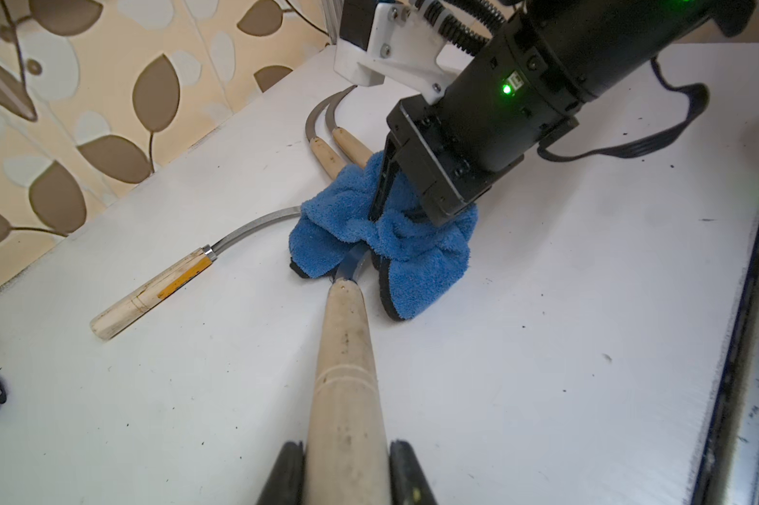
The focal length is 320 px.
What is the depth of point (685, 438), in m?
0.171
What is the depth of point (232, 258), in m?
0.361
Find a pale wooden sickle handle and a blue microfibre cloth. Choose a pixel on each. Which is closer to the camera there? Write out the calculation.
Pale wooden sickle handle: pixel (131, 308), depth ≈ 33.6 cm
Blue microfibre cloth: pixel (423, 254), depth ≈ 25.5 cm
Comparison: 25.5 < 33.6
Closer: blue microfibre cloth
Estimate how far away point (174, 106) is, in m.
0.571
